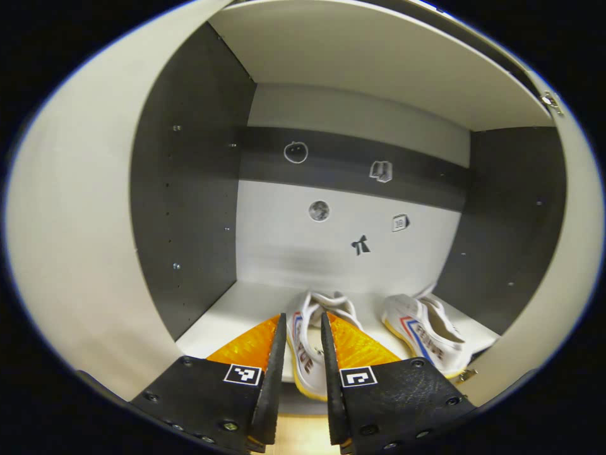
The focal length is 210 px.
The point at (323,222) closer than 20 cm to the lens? no
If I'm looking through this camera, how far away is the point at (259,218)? around 42.7 cm
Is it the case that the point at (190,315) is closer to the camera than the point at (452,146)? yes
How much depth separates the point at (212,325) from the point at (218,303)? around 7.6 cm
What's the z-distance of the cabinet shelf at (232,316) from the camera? around 29.6 cm
